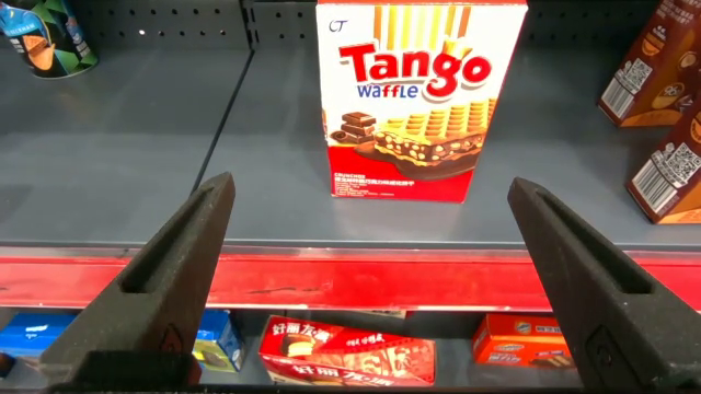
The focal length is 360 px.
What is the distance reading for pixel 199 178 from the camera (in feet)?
0.919

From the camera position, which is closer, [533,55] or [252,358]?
[533,55]

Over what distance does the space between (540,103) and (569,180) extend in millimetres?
102

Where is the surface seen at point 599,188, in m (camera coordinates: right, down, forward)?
(0.188, -0.007, 0.265)

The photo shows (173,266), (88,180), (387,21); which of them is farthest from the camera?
(88,180)

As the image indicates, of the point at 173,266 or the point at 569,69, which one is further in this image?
the point at 569,69

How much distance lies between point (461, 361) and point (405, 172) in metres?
0.458

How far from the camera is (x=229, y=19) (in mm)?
423

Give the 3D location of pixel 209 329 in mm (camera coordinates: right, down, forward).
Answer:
(-188, 179, 482)

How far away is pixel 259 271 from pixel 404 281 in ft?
0.311

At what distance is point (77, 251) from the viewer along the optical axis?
24.1cm

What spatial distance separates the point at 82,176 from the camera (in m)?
0.285

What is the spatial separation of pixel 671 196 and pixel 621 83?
128mm

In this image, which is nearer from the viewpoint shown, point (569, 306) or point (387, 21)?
point (569, 306)

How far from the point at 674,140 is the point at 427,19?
0.181 metres

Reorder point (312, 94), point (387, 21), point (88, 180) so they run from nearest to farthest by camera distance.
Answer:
point (387, 21)
point (88, 180)
point (312, 94)

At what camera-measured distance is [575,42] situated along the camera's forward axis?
41.1 cm

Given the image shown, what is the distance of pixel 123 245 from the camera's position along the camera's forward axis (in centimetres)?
24.1

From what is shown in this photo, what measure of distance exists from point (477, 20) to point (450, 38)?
0.014 meters

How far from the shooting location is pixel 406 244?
236 millimetres

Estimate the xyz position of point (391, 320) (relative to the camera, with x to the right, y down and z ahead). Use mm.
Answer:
(73, 207, 605)

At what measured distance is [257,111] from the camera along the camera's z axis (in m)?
0.338

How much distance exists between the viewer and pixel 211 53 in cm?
42.1
